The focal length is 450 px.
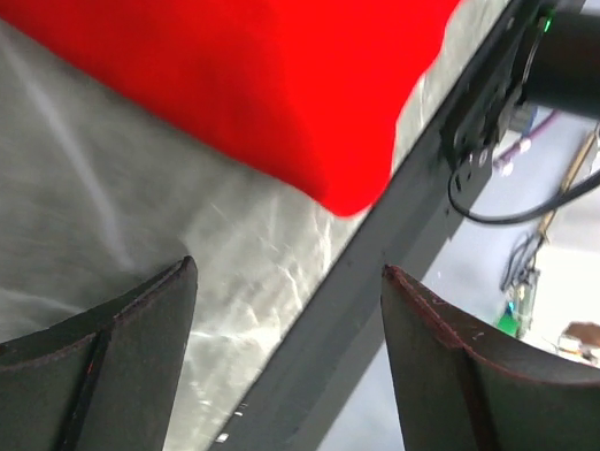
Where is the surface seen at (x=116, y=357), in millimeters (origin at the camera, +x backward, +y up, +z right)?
(-90, -26, -36)

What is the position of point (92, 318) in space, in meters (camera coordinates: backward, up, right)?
(-0.095, -0.019, -0.044)

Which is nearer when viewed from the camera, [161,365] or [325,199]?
[161,365]

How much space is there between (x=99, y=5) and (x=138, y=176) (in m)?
0.044

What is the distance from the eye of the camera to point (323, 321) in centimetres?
24.3

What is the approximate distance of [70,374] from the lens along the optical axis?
0.073 metres

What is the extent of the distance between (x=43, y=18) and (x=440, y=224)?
269 mm

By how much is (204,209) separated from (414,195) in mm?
153

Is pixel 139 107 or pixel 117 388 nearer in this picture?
pixel 117 388

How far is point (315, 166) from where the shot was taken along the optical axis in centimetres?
17.1

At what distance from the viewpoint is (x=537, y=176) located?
0.511 metres

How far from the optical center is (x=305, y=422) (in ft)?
0.910

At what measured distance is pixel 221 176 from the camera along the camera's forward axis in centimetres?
14.8

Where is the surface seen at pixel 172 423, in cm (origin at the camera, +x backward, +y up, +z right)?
(-18.3, -8.0, -5.1)

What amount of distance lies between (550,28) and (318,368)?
24.6 cm

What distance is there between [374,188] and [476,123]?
0.106m

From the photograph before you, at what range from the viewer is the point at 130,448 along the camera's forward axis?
0.098m

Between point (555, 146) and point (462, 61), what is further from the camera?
point (555, 146)

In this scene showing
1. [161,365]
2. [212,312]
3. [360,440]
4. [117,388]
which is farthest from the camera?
[360,440]

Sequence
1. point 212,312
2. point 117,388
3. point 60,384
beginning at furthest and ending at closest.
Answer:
1. point 212,312
2. point 117,388
3. point 60,384

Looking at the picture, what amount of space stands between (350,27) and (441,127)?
12.0 cm

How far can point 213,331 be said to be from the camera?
17.7cm

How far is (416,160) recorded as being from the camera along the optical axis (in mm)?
249
